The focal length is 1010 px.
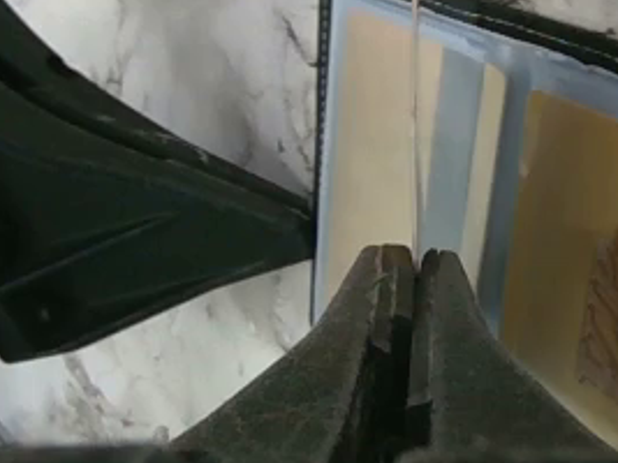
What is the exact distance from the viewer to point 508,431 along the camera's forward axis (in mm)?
81

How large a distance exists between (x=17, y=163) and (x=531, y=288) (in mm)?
135

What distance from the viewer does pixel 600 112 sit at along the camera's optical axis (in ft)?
0.567

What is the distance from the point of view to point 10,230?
10.67 inches

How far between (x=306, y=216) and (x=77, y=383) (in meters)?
0.263

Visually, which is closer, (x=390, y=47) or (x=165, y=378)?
(x=390, y=47)

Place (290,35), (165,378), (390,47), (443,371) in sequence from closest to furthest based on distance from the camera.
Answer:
(443,371)
(390,47)
(290,35)
(165,378)

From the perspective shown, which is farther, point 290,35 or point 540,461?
point 290,35

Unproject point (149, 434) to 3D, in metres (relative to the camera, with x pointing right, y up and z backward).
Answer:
(-0.062, -0.080, -0.425)

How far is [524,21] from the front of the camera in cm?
19.1

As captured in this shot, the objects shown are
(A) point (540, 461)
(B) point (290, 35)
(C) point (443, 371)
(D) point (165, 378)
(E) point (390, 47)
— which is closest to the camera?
(A) point (540, 461)

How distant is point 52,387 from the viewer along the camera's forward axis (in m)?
0.542

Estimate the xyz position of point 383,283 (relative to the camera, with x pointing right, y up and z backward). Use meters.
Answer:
(0.010, -0.006, -0.126)

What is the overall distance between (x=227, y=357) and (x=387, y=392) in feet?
0.826

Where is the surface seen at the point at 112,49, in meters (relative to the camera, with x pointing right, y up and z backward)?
(-0.073, 0.069, -0.390)

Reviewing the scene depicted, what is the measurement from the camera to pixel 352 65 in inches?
9.16

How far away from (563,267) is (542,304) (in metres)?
0.010

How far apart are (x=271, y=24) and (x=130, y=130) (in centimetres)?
4.9

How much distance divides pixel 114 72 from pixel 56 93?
128 millimetres

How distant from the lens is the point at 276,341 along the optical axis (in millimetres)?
313

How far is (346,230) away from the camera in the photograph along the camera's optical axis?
0.250m

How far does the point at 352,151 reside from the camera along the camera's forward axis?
24.0cm

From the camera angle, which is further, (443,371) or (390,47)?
(390,47)
